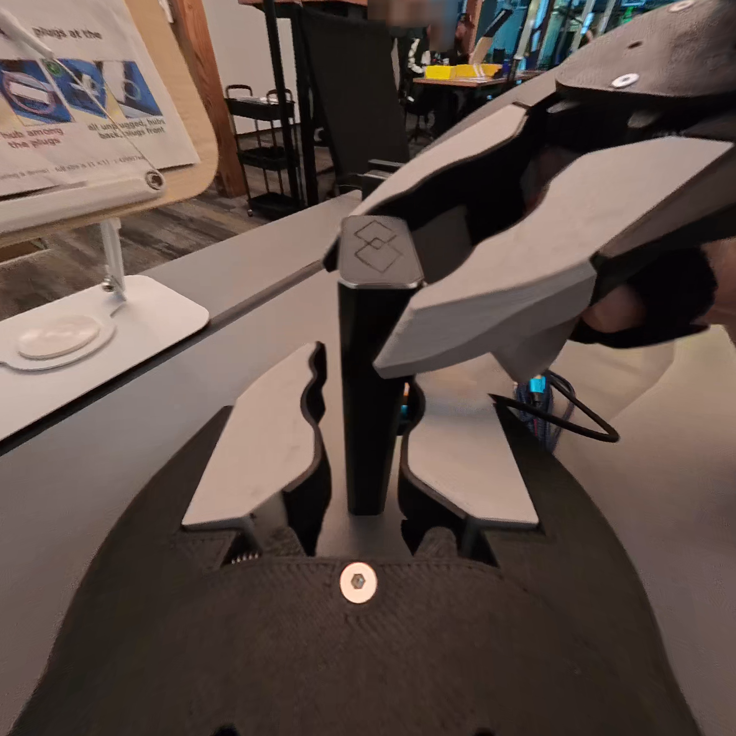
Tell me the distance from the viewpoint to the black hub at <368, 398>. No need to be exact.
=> Depth: 11 cm.
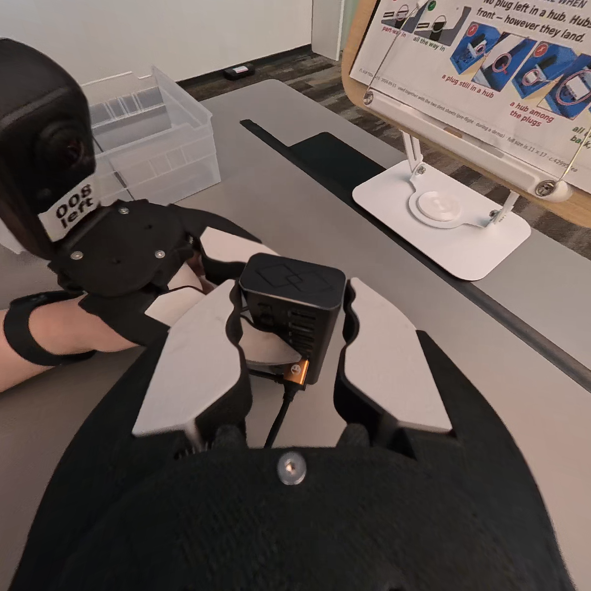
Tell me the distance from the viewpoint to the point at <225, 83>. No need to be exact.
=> Depth: 234 cm.
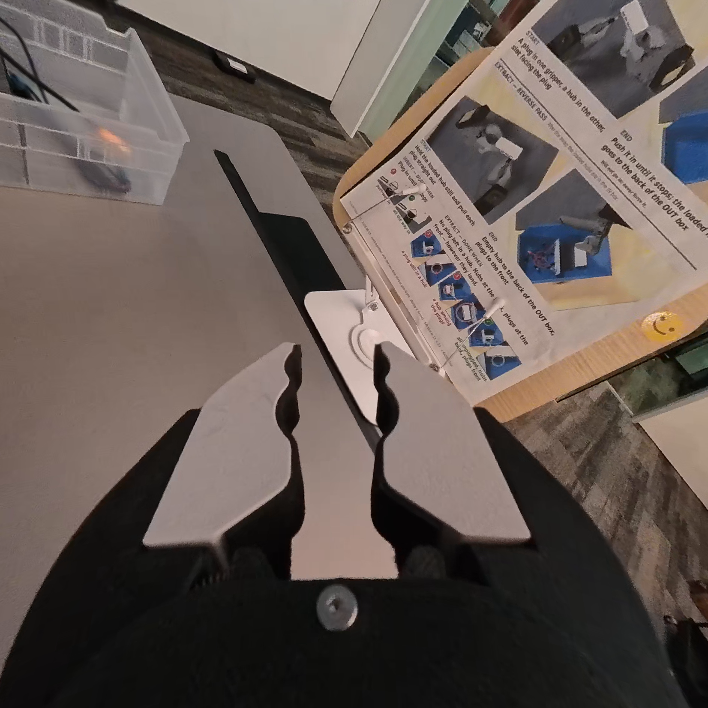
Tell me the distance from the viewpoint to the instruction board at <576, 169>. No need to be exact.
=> Depth: 32 cm.
